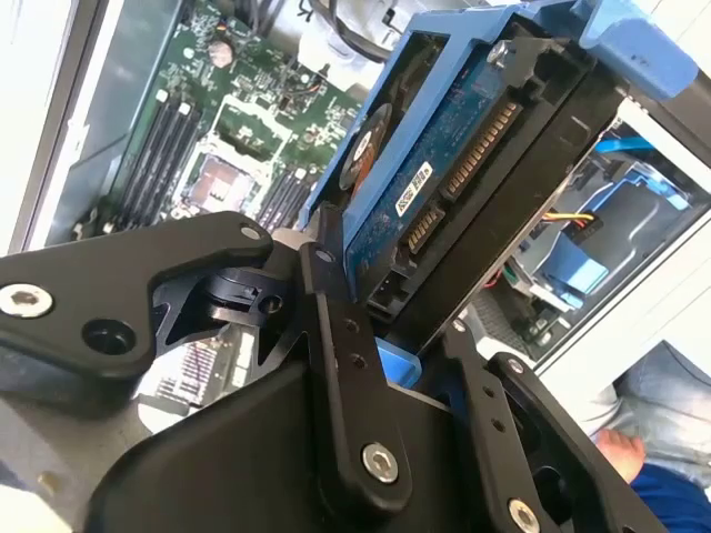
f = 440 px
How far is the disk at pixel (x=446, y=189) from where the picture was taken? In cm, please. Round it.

10 cm

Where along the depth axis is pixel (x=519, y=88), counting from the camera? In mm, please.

89 mm

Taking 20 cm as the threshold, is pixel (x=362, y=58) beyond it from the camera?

yep

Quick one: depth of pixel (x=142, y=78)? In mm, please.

360 mm

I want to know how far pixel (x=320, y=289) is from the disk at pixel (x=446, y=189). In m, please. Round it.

0.04 m

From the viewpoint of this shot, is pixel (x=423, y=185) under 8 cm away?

nope

